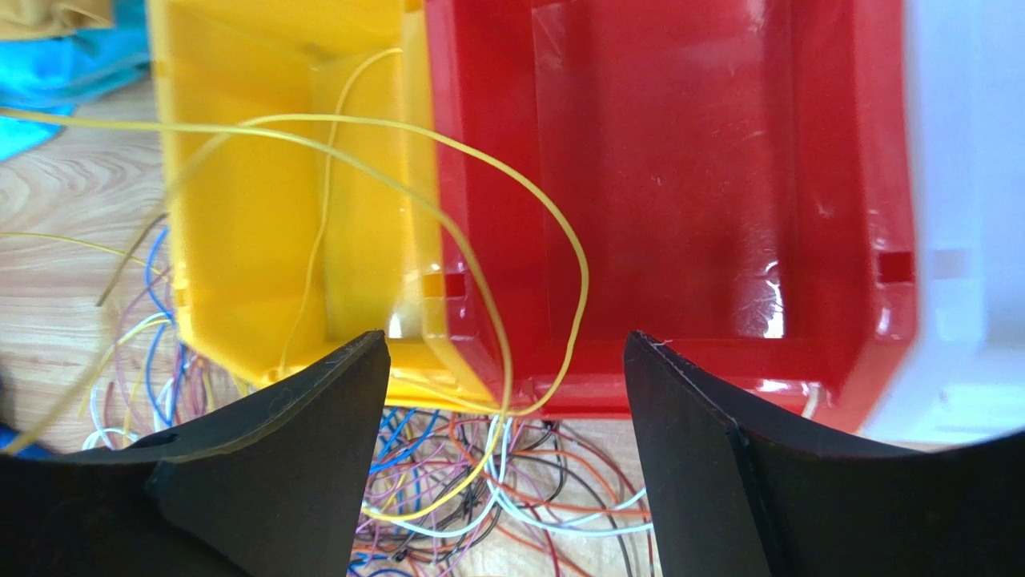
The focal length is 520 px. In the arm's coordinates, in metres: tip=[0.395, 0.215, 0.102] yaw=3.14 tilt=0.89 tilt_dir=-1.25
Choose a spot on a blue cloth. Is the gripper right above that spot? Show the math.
Blue cloth: pixel (58, 70)
Spot straight below the gripper: (569, 318)
Error right in the picture ≈ -0.255 m
Error up in the picture ≈ 0.124 m
Picture right, in the arm's axes = (cos(yaw), sin(yaw)) = (cos(3.14), sin(3.14)) = (-1.000, 0.002)
Picture up, in the arm's axes = (-sin(yaw), cos(yaw)) = (-0.002, -1.000)
Move = error right × picture right + error up × picture up = -0.255 × (-1.000, 0.002) + 0.124 × (-0.002, -1.000) = (0.255, -0.125) m
New position = tip + move = (0.395, 0.215) + (0.255, -0.125) = (0.650, 0.090) m
Length of the move = √(0.255² + (-0.125)²) = 0.284 m
Lined up (within 0.02 m)? 0.284 ≥ 0.02, so no
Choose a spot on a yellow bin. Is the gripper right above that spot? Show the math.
Yellow bin: pixel (254, 58)
Spot straight below the gripper: (569, 318)
Error right in the picture ≈ -0.126 m
Error up in the picture ≈ 0.112 m
Picture right, in the arm's axes = (cos(yaw), sin(yaw)) = (cos(3.14), sin(3.14)) = (-1.000, 0.002)
Picture up, in the arm's axes = (-sin(yaw), cos(yaw)) = (-0.002, -1.000)
Move = error right × picture right + error up × picture up = -0.126 × (-1.000, 0.002) + 0.112 × (-0.002, -1.000) = (0.126, -0.112) m
New position = tip + move = (0.395, 0.215) + (0.126, -0.112) = (0.521, 0.103) m
Length of the move = √(0.126² + (-0.112)²) = 0.169 m
Lined up (within 0.02 m)? 0.169 ≥ 0.02, so no
